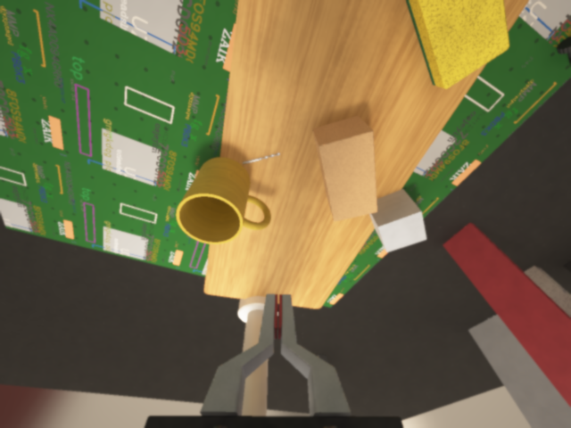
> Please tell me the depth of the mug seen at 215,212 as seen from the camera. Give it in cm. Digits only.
32.6
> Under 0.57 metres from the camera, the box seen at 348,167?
Yes
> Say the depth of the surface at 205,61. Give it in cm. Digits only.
24.7
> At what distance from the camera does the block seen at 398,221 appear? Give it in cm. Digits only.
31.3
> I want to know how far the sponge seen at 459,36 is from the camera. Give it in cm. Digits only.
21.6
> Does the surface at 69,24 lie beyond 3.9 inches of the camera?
Yes
